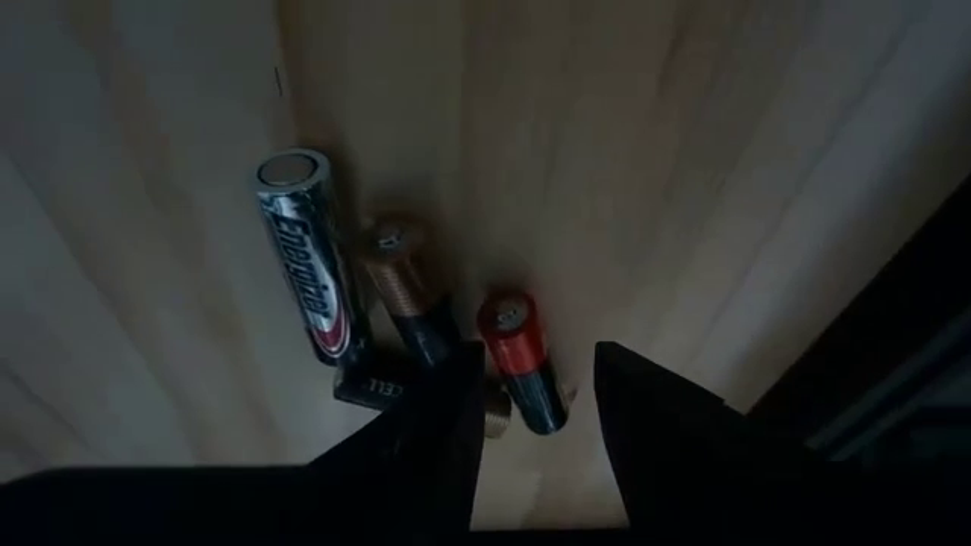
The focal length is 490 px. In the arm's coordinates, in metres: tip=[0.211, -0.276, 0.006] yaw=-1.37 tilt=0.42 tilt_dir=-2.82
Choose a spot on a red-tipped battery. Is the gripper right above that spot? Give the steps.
Red-tipped battery: at (510, 328)
Where the gripper would land: (532, 336)
Error right in the image: about -0.006 m
Error up in the image: about 0.002 m
Image right, in the arm's axes = (cos(yaw), sin(yaw)) = (cos(-1.37), sin(-1.37)) = (0.199, -0.980)
Image up, in the arm's axes = (-sin(yaw), cos(yaw)) = (0.980, 0.199)
Move = error right * image right + error up * image up = -0.006 * (0.199, -0.980) + 0.002 * (0.980, 0.199) = (0.001, 0.006) m
Target = tip + move = (0.211, -0.276) + (0.001, 0.006) = (0.212, -0.270) m
Length of the move = sqrt(0.001^2 + 0.006^2) = 0.006 m
Lined up (within 0.02 m)? 0.006 < 0.02, so yes
